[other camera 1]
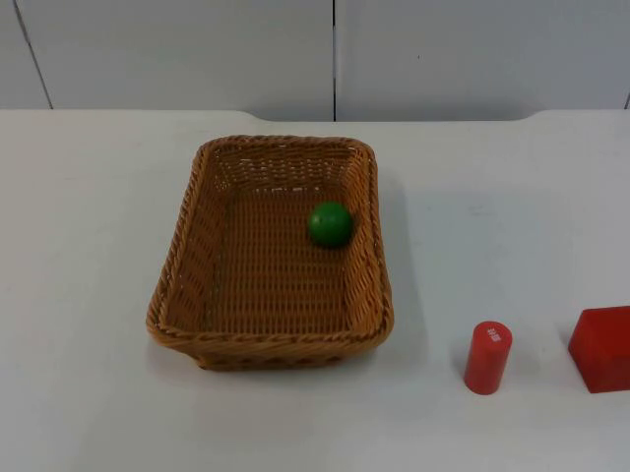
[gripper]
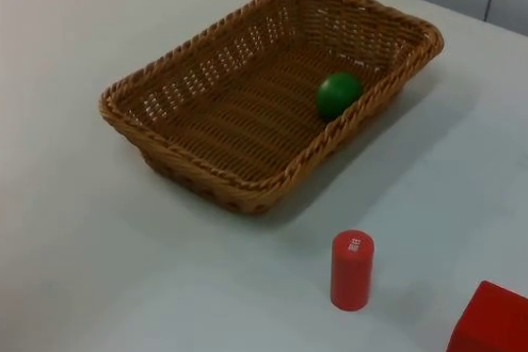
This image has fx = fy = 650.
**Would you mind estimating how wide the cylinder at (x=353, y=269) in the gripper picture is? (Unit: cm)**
2.8 centimeters

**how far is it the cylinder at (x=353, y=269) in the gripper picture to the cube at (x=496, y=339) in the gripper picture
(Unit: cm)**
10.1 centimeters

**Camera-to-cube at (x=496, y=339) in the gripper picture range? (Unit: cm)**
40.1 centimeters

